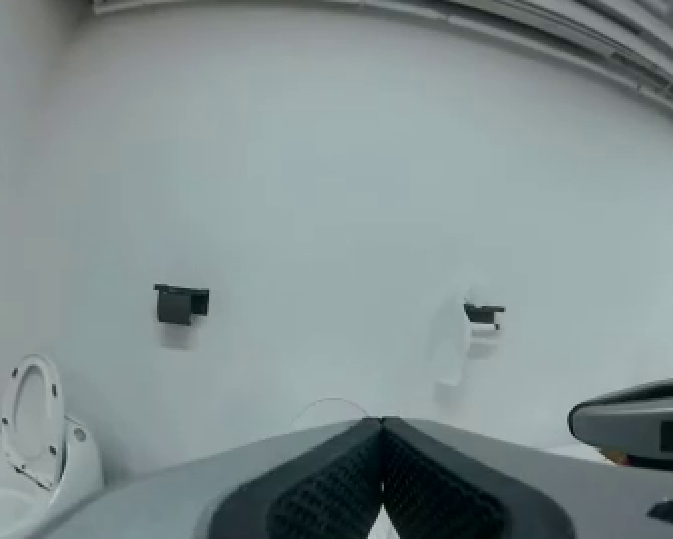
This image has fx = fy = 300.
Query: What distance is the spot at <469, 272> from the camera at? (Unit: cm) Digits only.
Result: 116.9
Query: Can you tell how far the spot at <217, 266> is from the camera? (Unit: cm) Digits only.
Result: 116.6
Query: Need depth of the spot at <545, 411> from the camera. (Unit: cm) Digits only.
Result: 111.4
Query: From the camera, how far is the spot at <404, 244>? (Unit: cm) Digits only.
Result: 117.8
